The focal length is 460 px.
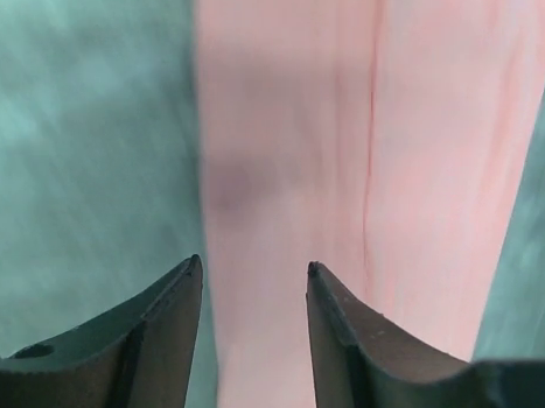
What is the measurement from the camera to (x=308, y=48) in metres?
0.216

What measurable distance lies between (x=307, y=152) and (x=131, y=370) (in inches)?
6.79

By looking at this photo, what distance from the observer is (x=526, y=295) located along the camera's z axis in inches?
14.02

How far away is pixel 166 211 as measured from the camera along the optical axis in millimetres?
215

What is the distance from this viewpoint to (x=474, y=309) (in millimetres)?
334

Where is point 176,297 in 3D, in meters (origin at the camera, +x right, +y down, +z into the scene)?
(-0.023, 0.023, 0.109)

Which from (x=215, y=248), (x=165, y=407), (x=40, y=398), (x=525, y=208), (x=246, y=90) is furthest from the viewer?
(x=525, y=208)

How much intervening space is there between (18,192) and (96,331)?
128 mm

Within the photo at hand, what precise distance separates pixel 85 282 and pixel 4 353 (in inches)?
1.92

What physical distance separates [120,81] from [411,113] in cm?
15.3

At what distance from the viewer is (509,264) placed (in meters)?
0.333

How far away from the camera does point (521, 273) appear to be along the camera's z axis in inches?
13.49

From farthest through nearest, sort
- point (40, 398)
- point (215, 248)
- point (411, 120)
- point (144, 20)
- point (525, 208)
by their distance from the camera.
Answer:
point (525, 208) > point (411, 120) > point (215, 248) > point (144, 20) > point (40, 398)

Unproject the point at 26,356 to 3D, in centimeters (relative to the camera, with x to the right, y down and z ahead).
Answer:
(-3.8, 2.4, 6.9)

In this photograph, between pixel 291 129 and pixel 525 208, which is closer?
pixel 291 129

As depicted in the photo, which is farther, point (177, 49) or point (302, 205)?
point (302, 205)

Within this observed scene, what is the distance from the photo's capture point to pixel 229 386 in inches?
10.44

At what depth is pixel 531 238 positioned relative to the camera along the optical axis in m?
0.334

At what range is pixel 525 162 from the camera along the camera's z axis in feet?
0.998

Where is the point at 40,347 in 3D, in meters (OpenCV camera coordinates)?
(-0.039, 0.024, 0.074)

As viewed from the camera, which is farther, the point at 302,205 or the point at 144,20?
the point at 302,205

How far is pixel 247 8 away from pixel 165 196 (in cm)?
9.1

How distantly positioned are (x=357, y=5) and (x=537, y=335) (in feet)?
1.051
